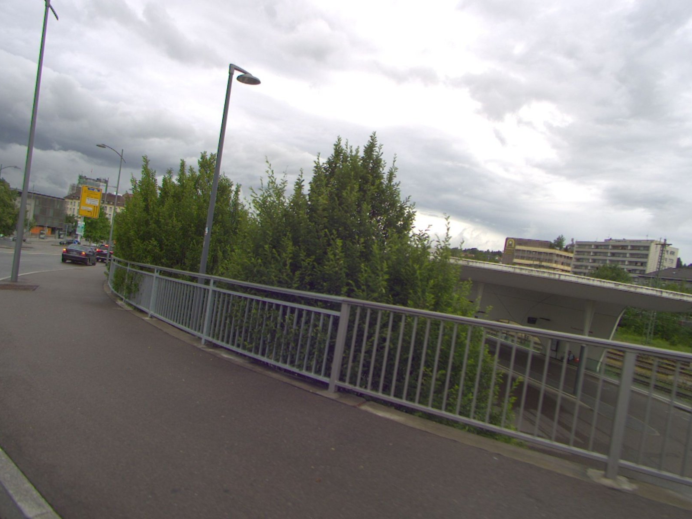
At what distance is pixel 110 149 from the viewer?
30998mm

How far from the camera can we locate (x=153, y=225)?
9.23m

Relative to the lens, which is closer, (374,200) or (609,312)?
(374,200)

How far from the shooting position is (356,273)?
537 centimetres

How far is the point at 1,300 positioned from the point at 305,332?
7388 millimetres

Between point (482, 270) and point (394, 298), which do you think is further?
point (482, 270)

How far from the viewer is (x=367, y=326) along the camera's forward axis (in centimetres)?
452

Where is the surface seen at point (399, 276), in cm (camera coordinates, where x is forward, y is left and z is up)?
(531, -66, -20)

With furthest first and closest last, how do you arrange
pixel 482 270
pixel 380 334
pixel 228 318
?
pixel 482 270, pixel 228 318, pixel 380 334

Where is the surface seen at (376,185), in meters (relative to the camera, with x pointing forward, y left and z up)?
(6.28, -0.44, 1.04)

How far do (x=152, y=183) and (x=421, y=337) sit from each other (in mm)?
8603

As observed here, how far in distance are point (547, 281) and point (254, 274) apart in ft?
67.0

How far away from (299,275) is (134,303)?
5.59 metres

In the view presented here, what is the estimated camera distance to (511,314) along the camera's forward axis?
173 feet

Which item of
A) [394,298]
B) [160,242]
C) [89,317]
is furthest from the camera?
[160,242]

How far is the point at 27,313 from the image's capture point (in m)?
7.34

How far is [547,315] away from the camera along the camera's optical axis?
47.8 meters

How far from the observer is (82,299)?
9929mm

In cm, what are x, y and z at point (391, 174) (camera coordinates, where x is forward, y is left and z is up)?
(684, -72, 129)

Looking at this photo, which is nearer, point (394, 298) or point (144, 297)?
point (394, 298)

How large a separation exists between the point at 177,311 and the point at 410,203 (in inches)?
164

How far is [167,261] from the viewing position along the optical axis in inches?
367

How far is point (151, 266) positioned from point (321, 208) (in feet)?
17.7
